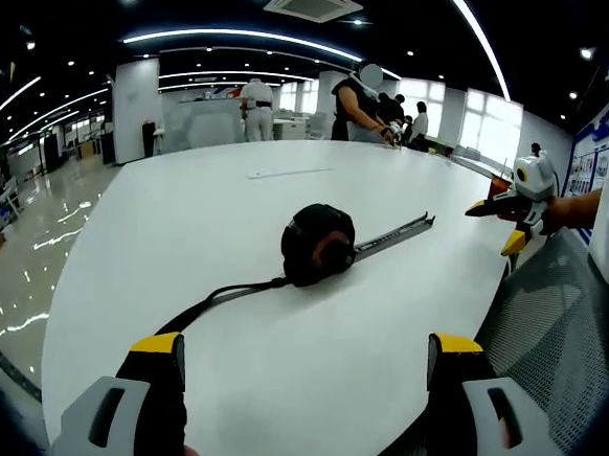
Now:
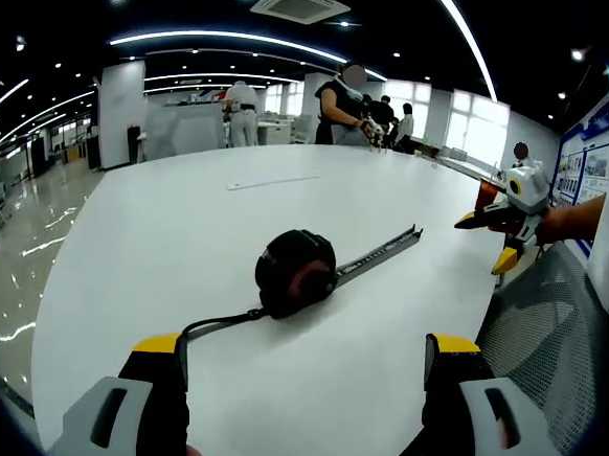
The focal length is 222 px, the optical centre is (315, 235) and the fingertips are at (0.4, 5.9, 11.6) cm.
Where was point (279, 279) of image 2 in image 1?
[303, 248]
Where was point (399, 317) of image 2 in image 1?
[412, 292]
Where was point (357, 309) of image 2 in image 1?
[373, 282]
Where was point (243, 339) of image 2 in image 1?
[265, 306]
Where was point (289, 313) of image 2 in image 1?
[310, 282]
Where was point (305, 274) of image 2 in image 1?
[327, 243]
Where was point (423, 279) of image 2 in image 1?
[435, 262]
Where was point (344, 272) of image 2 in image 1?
[362, 249]
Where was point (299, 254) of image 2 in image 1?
[322, 226]
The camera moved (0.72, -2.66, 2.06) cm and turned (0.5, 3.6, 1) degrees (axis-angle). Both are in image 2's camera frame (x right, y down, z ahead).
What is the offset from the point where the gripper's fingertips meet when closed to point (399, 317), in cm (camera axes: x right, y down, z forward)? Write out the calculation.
Match in image 1: (412, 292)
Lens distortion: too large to triangulate
Depth ≈ 24.2 cm
Right of the camera ≈ 10.1 cm
Down from the camera ≈ 9.9 cm
Offset = (right, down, depth) - fingertips = (10.1, 9.9, 24.2) - (0.4, 5.9, 11.6) = (9.7, 4.0, 12.6) cm
Is that point where the fingertips would close? no
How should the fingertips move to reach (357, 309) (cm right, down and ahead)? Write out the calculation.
Match in image 1: (373, 282)
Lens distortion: small
Corrected for the turn = (373, 282) rotated by (-0.5, -3.6, -1) degrees = (359, 282)
Shift in y = 282 - 309 = -27 px
Pixels from centre = 282 - 235 = 47 px
Depth = (focal length * move down - pixels from centre * move ahead) / shift = (222 * (-2.66) - 47 * 2.06) / (-27) = (-590.52 - 96.82) / (-27) = -687.34 / (-27) = 25.5 cm
Right of the camera ≈ 5.0 cm
Down from the camera ≈ 8.9 cm
Offset = (right, down, depth) - fingertips = (5.0, 8.9, 25.5) - (0.4, 5.9, 11.6) = (4.6, 3.0, 13.9) cm
Is that point where the fingertips would close? no
